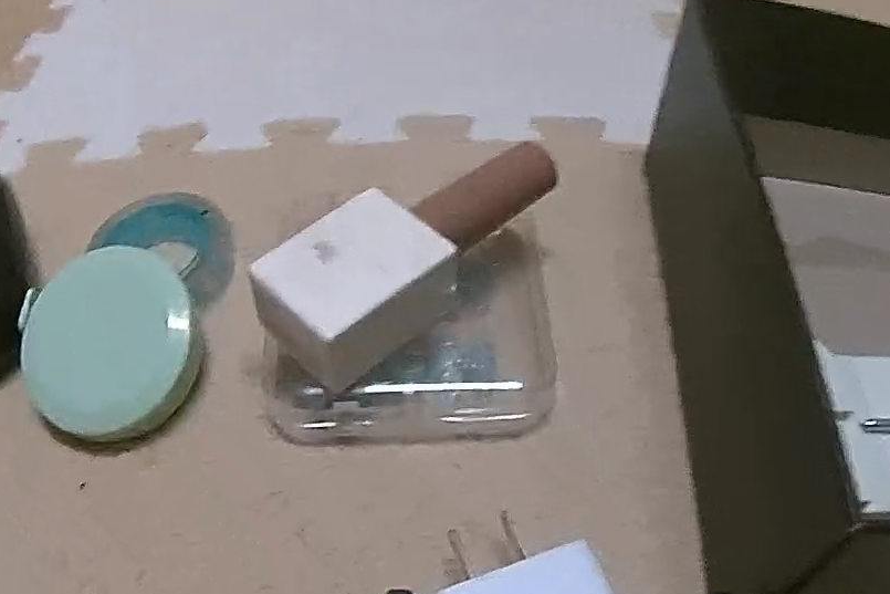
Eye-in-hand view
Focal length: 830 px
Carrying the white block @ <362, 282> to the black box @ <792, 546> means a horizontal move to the right in the frame.
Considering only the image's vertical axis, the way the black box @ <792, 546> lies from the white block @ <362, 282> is down.
